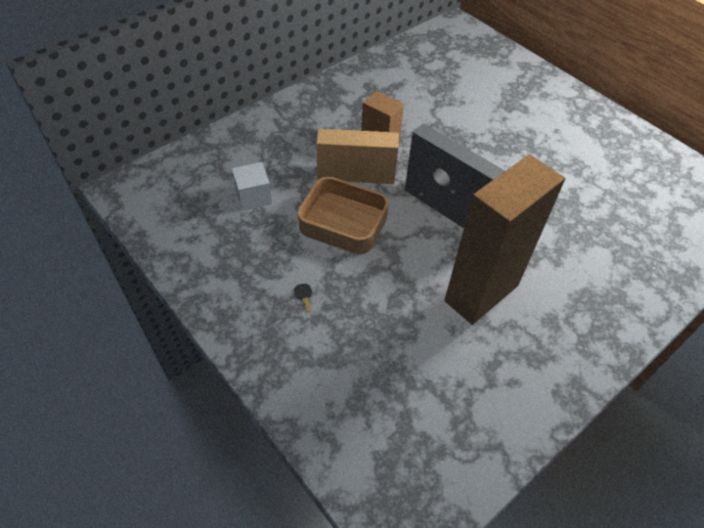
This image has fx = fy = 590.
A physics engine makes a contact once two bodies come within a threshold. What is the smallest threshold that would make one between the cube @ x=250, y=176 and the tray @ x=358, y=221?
6.3 cm
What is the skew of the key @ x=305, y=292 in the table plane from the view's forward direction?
18 deg
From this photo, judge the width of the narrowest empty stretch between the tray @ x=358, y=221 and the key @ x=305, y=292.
8.7 cm
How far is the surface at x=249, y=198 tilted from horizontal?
90 deg
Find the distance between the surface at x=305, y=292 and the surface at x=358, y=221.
16.8 cm
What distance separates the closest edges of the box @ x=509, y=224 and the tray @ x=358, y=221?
14.8 cm
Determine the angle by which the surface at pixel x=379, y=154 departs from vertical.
0 deg
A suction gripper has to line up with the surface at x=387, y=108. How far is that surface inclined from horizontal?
1 deg
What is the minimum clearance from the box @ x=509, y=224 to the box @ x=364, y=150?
22.9 cm
